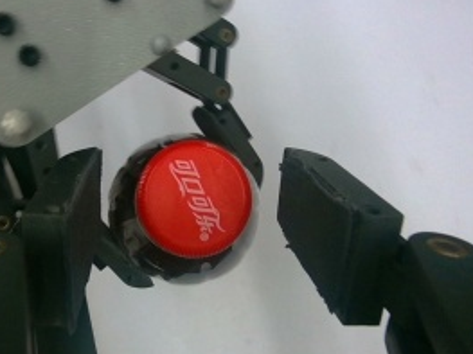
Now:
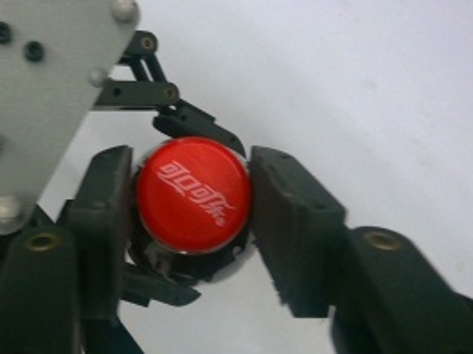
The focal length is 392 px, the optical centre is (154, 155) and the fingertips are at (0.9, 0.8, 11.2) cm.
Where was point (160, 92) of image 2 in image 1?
[214, 87]
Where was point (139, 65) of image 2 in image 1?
[207, 52]
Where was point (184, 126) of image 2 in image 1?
[219, 130]
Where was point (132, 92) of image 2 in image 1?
[188, 73]
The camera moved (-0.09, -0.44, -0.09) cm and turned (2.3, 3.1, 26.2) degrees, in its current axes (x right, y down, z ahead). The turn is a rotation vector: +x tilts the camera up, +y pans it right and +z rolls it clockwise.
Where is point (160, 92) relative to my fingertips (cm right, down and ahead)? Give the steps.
In image 1: (214, 87)
Lens distortion: small
Corrected for the turn = (214, 87) rotated by (-2.3, -3.1, -26.2) degrees = (161, 88)
Shift in y = 88 − 92 = -4 px, too small to triangulate
Depth ≈ 17.7 cm
Right of the camera = (x − centre x) × depth / focal length = (160 − 154) × 17.7 / 392 = 0.3 cm
Down from the camera = (y − centre y) × depth / focal length = (92 − 155) × 17.7 / 392 = -2.8 cm
Offset = (right, down, depth) − fingertips = (0.3, -2.8, 17.7) − (0.9, 0.8, 11.2) = (-0.6, -3.6, 6.5) cm
Between the fingers? no
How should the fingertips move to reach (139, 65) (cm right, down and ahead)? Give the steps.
In image 1: (207, 52)
Lens distortion: small
Corrected for the turn = (207, 52) rotated by (-2.3, -3.1, -26.2) degrees = (139, 61)
Shift in y = 61 − 65 = -4 px, too small to triangulate
Depth ≈ 19.3 cm
Right of the camera = (x − centre x) × depth / focal length = (139 − 154) × 19.3 / 392 = -0.7 cm
Down from the camera = (y − centre y) × depth / focal length = (65 − 155) × 19.3 / 392 = -4.4 cm
Offset = (right, down, depth) − fingertips = (-0.7, -4.4, 19.3) − (0.9, 0.8, 11.2) = (-1.6, -5.2, 8.1) cm
Between the fingers? no
